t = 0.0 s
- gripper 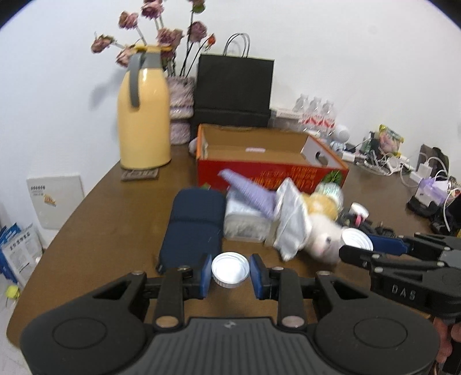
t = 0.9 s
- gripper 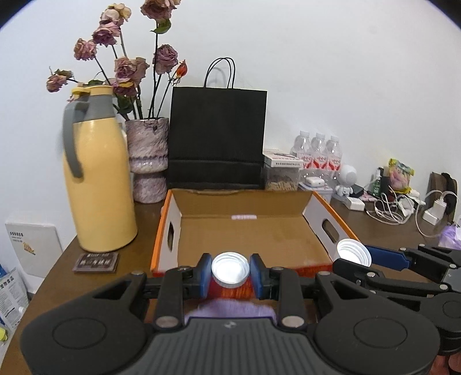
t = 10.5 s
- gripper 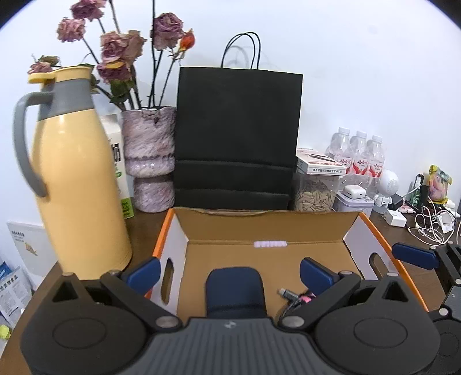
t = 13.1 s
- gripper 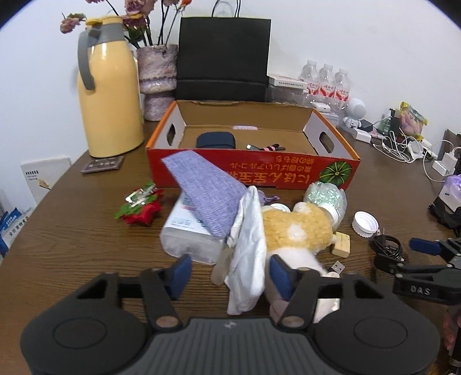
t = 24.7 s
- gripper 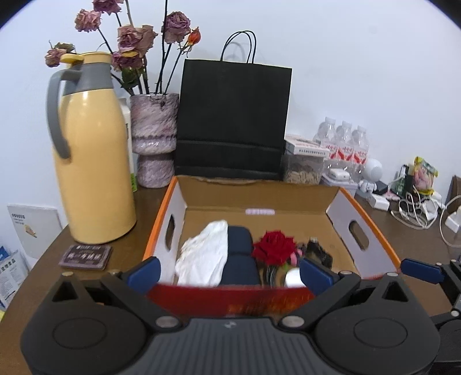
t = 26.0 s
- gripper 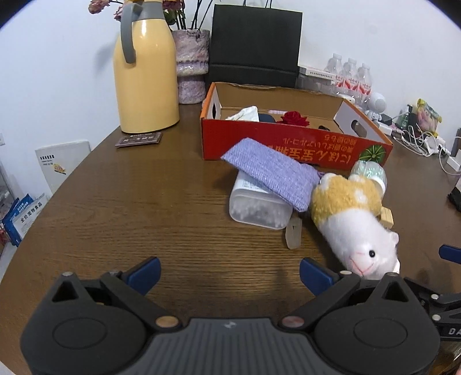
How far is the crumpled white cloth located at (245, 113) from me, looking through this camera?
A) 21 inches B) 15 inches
B) 15 inches
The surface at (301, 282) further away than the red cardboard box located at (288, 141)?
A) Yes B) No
B) No
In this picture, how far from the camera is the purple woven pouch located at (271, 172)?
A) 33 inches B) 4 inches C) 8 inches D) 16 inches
C) 8 inches
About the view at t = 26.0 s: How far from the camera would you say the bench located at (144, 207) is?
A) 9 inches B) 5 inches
A) 9 inches
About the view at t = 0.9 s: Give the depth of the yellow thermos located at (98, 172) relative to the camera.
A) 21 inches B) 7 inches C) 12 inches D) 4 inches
C) 12 inches
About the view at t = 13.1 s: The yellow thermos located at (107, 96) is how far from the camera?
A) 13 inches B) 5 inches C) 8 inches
A) 13 inches
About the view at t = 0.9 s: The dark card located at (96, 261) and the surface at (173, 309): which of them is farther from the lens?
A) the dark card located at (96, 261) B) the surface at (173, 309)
A) the dark card located at (96, 261)
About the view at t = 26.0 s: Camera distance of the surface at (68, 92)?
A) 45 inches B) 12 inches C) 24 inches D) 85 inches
C) 24 inches
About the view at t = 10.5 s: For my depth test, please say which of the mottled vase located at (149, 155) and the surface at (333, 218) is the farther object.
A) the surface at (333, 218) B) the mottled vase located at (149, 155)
B) the mottled vase located at (149, 155)
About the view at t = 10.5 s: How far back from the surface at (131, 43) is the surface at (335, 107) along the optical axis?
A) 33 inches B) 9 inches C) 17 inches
B) 9 inches
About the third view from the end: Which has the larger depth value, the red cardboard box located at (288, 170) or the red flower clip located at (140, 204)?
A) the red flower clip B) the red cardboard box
B) the red cardboard box
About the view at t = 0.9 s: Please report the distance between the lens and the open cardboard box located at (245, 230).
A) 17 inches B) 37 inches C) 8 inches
A) 17 inches
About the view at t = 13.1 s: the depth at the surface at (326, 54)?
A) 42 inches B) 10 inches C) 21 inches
C) 21 inches
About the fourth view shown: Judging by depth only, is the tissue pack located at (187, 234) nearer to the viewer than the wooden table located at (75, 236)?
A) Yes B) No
A) Yes
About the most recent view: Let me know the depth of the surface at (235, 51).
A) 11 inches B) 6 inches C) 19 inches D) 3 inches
C) 19 inches
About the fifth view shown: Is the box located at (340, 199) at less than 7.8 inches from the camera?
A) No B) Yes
A) No
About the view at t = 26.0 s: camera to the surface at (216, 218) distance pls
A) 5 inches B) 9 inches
B) 9 inches
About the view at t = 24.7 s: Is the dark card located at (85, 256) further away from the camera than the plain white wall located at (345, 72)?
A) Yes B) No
B) No
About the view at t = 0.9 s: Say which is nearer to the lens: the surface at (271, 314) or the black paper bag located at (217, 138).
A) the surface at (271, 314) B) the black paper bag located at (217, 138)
A) the surface at (271, 314)
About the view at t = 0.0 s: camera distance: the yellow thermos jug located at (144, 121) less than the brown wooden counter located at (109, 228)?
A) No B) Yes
A) No
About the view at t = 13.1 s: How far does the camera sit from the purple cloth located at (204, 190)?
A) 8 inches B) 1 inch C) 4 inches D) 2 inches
A) 8 inches
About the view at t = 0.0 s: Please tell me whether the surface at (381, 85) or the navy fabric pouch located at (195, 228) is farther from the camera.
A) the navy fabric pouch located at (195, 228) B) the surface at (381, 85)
B) the surface at (381, 85)
